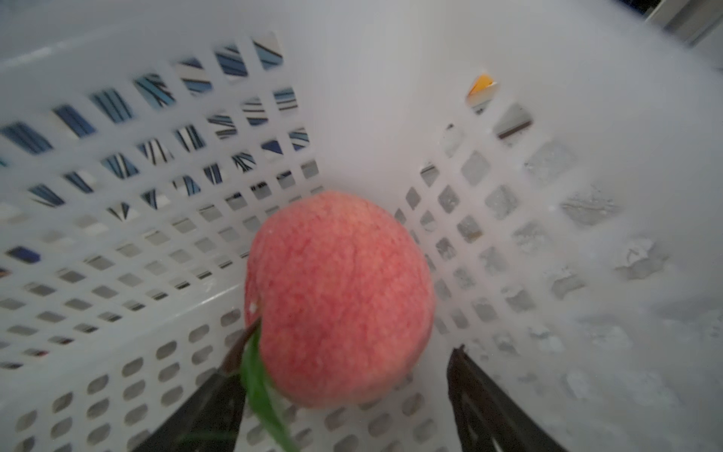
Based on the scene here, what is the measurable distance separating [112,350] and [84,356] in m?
0.013

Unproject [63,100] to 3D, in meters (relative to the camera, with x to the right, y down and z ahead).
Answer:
(-0.089, -0.035, 0.078)

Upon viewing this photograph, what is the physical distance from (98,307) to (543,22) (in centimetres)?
20.5

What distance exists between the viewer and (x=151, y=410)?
4.52 inches

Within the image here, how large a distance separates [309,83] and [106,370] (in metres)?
0.157

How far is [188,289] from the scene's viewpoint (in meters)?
0.136

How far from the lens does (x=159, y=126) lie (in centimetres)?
9.1

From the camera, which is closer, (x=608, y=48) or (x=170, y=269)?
(x=608, y=48)

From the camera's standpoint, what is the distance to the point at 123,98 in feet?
0.272

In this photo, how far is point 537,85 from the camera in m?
0.063

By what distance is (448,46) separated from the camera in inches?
2.96

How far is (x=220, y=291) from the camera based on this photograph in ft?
0.444

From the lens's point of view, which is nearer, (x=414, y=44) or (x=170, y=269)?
(x=414, y=44)

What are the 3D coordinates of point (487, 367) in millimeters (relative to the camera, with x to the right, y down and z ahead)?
(70, 70, 130)

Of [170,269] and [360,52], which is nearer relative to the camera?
[360,52]

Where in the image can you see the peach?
(339, 298)

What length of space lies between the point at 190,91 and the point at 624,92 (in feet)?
0.389

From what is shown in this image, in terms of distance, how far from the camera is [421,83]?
0.288 ft
